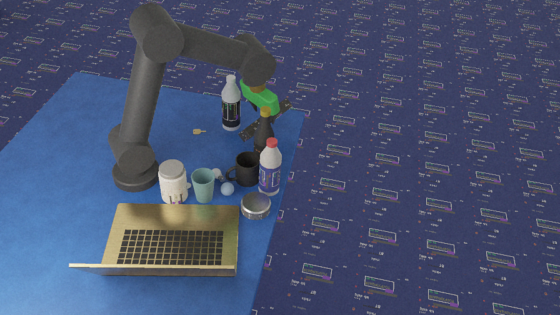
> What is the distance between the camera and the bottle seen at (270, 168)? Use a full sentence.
From the viewpoint of this photo, the bottle seen at (270, 168) is 4.5 ft away.
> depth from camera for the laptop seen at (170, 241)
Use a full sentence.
From the viewpoint of this photo, the laptop seen at (170, 241) is 4.2 ft away.
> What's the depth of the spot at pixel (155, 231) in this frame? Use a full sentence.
The spot at pixel (155, 231) sits 4.3 ft from the camera.
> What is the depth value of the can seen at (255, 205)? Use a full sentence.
The can seen at (255, 205) has a depth from the camera of 4.5 ft.
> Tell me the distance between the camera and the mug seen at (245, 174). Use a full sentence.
From where the picture was taken, the mug seen at (245, 174) is about 4.7 ft away.
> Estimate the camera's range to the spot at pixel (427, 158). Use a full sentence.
Looking through the camera, the spot at pixel (427, 158) is about 9.3 ft away.
